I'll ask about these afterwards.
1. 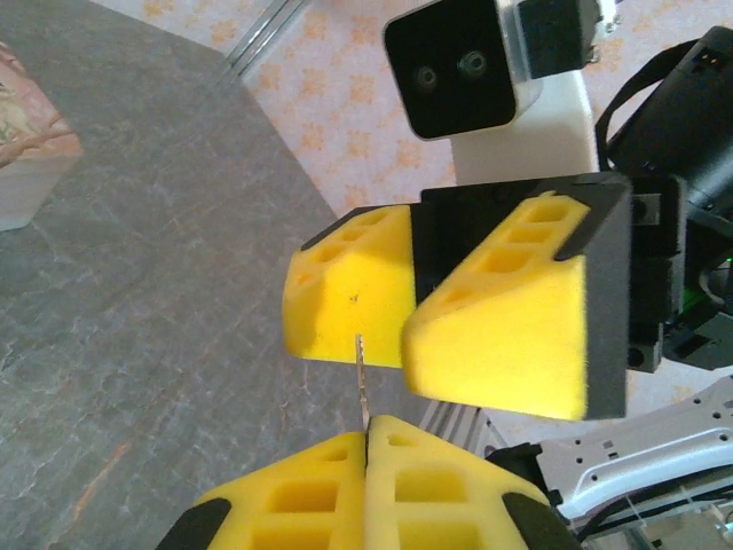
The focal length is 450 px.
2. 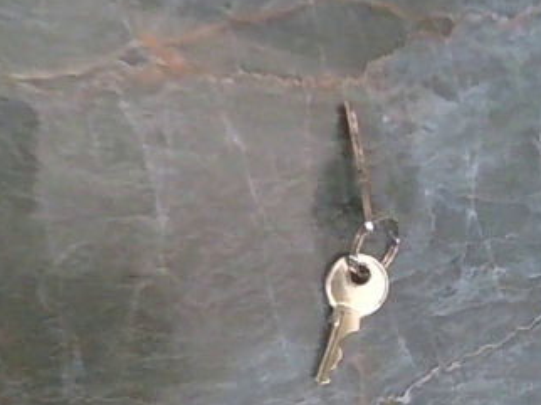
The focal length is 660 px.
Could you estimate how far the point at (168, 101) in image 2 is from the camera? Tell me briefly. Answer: Estimated at 5.1 inches.
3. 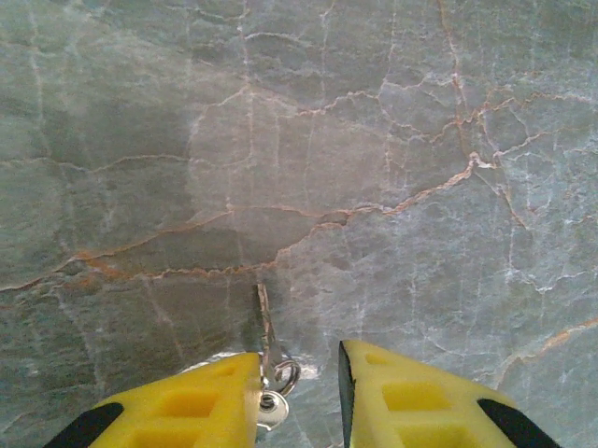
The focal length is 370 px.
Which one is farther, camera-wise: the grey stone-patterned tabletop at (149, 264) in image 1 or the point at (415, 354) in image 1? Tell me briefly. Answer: The grey stone-patterned tabletop at (149, 264) in image 1, by depth.
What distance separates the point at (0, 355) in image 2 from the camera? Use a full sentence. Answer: The camera is 4.6 inches from the point at (0, 355) in image 2.
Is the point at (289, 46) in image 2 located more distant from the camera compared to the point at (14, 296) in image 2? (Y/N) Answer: Y.
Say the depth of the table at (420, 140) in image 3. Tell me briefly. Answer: Depth: 4.7 inches.
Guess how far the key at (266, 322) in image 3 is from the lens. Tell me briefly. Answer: Roughly 4.3 inches from the viewpoint.
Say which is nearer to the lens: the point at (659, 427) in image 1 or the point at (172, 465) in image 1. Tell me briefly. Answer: The point at (172, 465) in image 1, it seems.
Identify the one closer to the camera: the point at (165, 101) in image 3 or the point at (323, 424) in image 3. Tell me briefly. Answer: Should be the point at (165, 101) in image 3.
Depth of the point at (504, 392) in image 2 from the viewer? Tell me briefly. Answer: Close to 6.8 inches.
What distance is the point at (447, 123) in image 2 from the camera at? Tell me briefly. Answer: It's about 6.3 inches away.
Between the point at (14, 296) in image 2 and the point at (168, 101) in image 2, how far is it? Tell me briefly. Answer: Looks like 1.9 inches.
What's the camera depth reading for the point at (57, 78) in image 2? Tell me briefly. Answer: Depth: 4.7 inches.
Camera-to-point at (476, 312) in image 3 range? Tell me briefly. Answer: About 5.7 inches from the camera.
